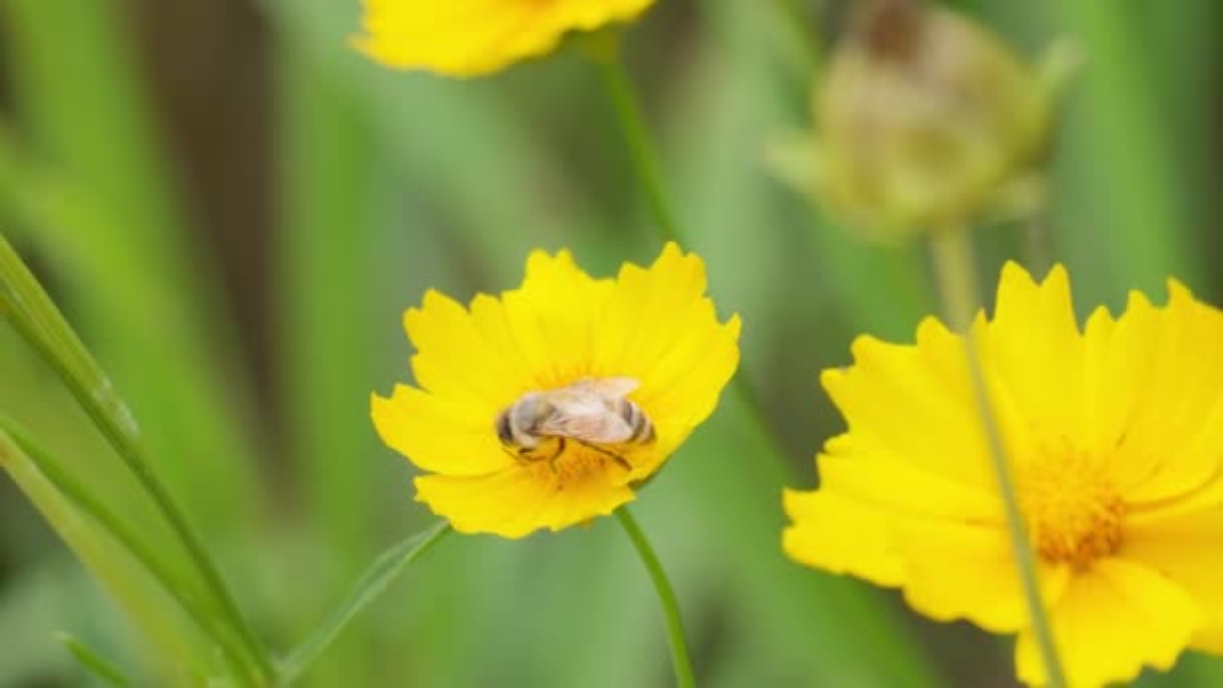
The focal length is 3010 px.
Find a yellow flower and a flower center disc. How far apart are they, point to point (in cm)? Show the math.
Yellow flower: pixel (558, 393), depth ≈ 26.7 cm
Flower center disc: pixel (1071, 509), depth ≈ 24.8 cm
Gap in the image plane ≈ 4.4 cm
Depth gap = 26.7 - 24.8 = 1.9 cm
Distance = √(gap in the image plane² + depth gap²) = √(4.4² + 1.9²) = 4.8 cm
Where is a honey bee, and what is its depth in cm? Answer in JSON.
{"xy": [576, 421], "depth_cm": 26.2}
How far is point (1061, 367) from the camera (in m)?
0.25
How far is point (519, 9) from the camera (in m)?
0.31
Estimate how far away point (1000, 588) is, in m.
0.24
